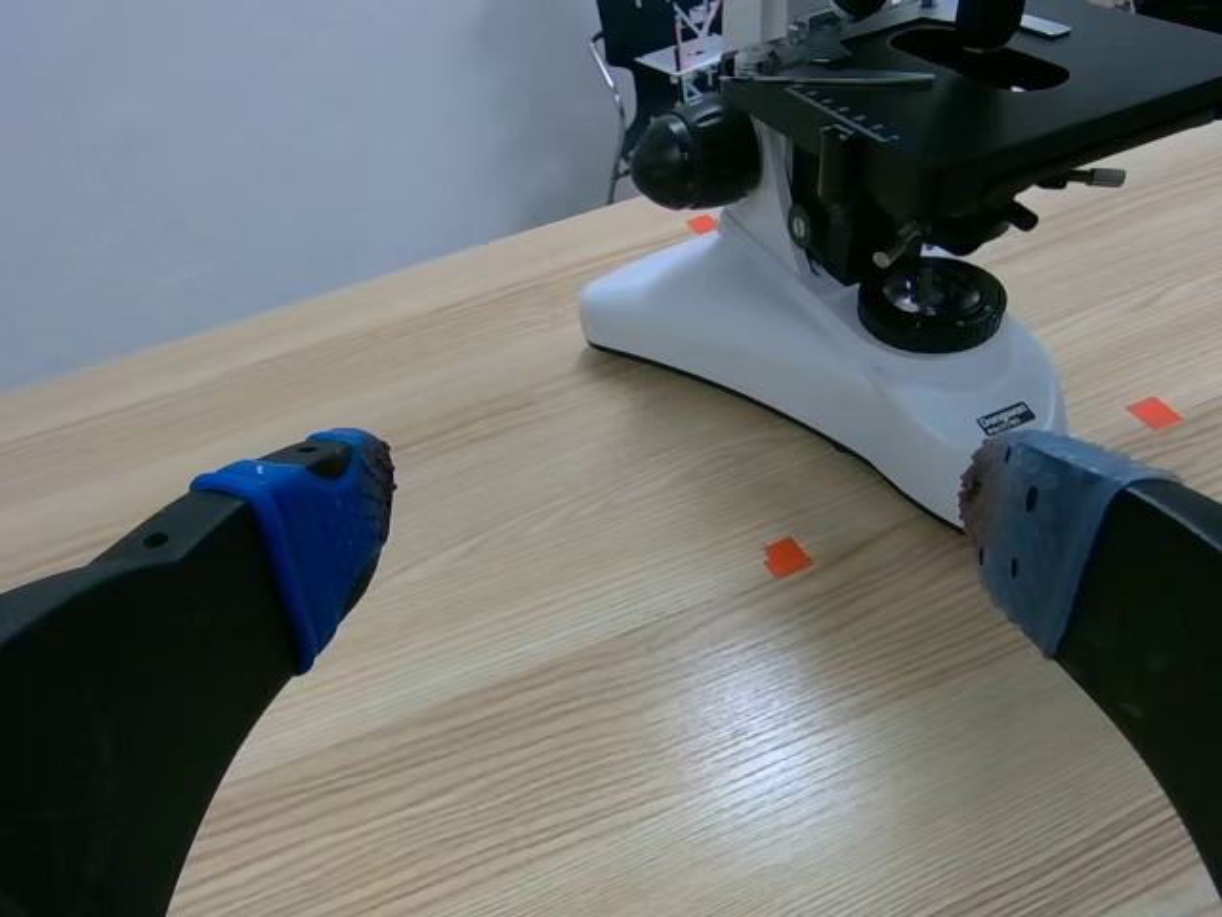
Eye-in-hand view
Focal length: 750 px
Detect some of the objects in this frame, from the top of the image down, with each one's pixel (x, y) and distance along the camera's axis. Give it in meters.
1. white and black microscope: [854, 153]; 0.248 m
2. orange tape piece: [1156, 413]; 0.387 m
3. orange tape piece: [783, 558]; 0.355 m

